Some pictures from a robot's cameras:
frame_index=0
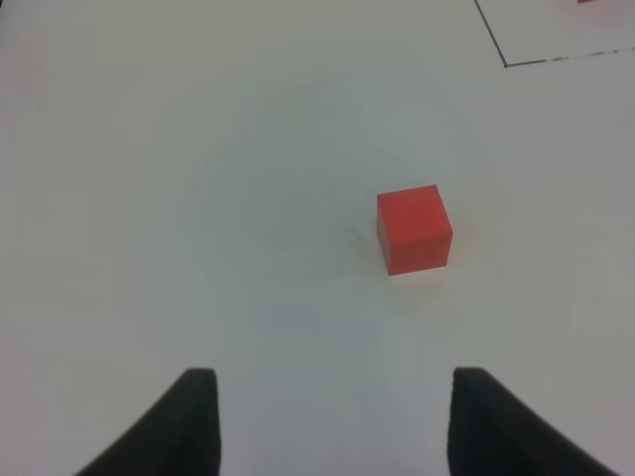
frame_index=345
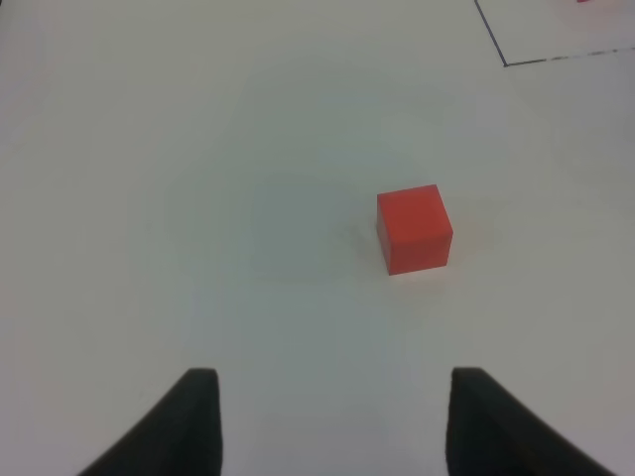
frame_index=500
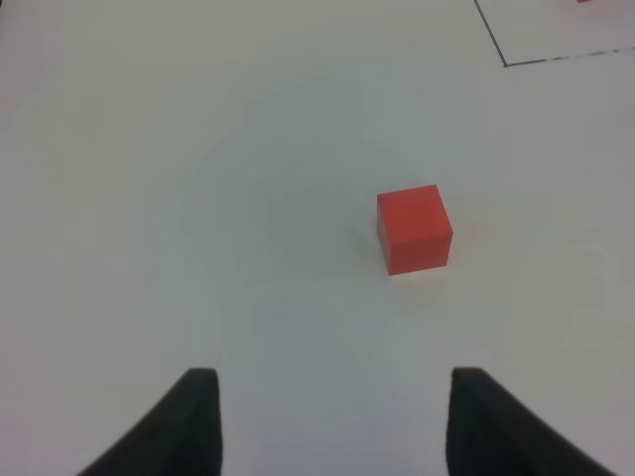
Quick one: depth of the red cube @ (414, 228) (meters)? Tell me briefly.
Looks like 0.363 m.
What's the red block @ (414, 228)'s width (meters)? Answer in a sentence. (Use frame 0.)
I'd say 0.045 m.
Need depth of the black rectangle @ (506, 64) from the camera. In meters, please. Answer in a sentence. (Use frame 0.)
I'd say 0.509 m.
